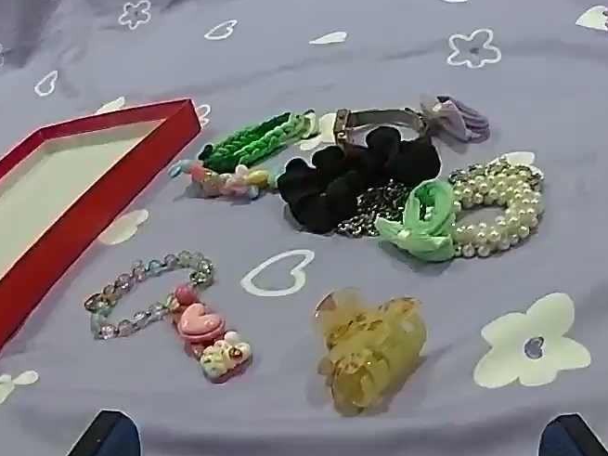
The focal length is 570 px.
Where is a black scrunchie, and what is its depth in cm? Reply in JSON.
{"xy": [320, 192], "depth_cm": 30.8}
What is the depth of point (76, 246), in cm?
34.0
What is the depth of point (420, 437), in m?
0.176
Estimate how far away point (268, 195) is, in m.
0.346
